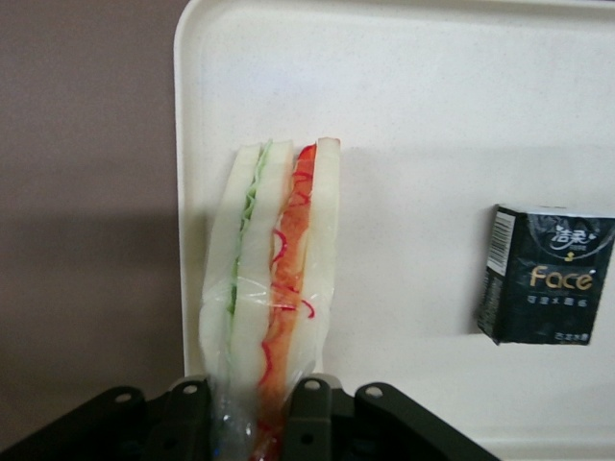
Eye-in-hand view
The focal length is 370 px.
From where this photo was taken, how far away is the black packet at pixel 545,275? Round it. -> In camera coordinates, the black packet at pixel 545,275 has a depth of 0.19 m.
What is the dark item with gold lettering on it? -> A pack of tissues
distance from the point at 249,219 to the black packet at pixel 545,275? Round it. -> The distance separating the point at 249,219 and the black packet at pixel 545,275 is roughly 0.15 m.
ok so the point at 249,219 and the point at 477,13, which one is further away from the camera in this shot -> Of the point at 249,219 and the point at 477,13, the one farther from the camera is the point at 477,13.
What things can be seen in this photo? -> Sandwich, tissue pack, tray, gripper, brown surface
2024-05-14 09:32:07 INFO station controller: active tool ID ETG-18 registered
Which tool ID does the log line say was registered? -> ETG-18
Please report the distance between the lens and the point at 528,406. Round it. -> The range from the camera to the point at 528,406 is 0.24 m.
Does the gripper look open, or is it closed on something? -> It looks closed around the lower end of the wrapped item.
